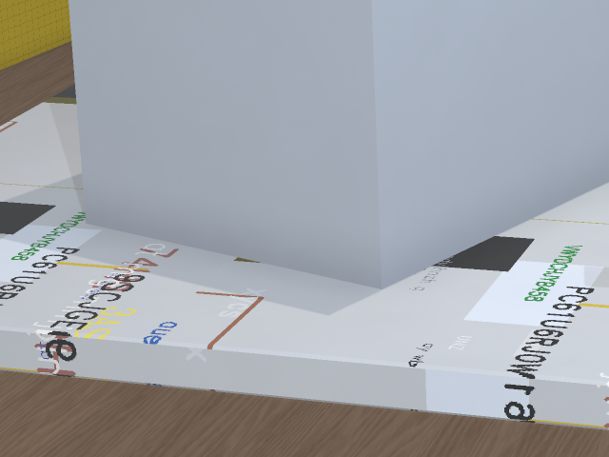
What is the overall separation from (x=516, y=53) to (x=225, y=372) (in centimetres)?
31.7

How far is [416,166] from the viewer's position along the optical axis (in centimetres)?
140.5

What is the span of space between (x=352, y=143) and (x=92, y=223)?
0.25 meters

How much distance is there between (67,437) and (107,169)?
1.31 m

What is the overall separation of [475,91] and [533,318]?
0.593 feet

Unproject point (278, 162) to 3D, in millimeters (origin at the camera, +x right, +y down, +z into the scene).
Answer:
(-17, -42, 1425)

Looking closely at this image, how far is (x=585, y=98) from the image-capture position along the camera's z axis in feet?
5.09

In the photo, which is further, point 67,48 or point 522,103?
point 67,48

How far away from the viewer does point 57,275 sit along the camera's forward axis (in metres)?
1.45

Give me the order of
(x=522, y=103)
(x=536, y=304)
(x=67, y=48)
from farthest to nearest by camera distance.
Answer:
(x=67, y=48)
(x=522, y=103)
(x=536, y=304)

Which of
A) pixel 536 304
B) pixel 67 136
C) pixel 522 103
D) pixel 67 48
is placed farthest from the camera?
pixel 67 48

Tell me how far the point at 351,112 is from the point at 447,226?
117 mm

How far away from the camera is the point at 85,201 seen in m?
1.55

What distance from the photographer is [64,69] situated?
4663 mm

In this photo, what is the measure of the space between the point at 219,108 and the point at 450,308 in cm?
21.2

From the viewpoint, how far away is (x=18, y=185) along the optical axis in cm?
165.4

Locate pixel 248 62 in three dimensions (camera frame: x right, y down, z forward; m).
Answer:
(-0.036, -0.106, 1.418)

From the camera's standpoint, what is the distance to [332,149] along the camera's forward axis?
4.569 ft

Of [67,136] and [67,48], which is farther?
[67,48]

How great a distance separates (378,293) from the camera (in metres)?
1.39

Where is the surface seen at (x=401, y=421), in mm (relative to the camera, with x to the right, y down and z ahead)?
(122, 242, 2793)

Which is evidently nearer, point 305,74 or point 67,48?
point 305,74

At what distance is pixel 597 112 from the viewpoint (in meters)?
1.57
